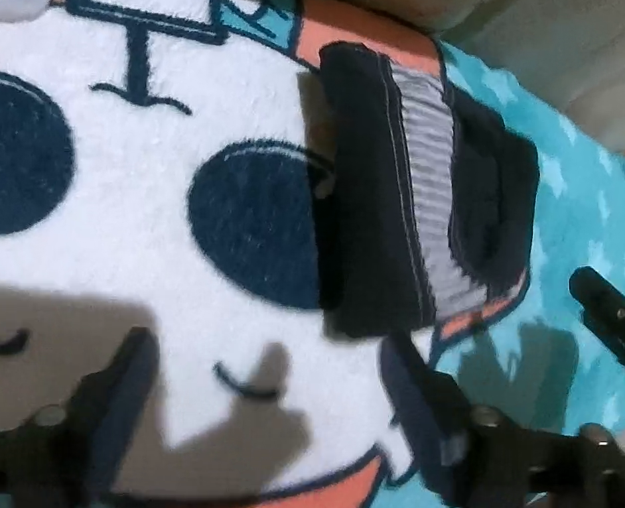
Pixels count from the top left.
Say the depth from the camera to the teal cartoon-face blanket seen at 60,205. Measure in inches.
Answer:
6.2 in from the camera.
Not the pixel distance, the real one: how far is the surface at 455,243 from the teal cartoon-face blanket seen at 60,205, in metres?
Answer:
Close to 0.193 m.
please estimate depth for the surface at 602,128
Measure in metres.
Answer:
That's 0.499 m.
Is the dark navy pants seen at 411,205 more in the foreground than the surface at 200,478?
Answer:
no
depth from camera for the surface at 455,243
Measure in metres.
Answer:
The depth is 0.203 m.
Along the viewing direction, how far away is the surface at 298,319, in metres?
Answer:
That's 0.196 m.
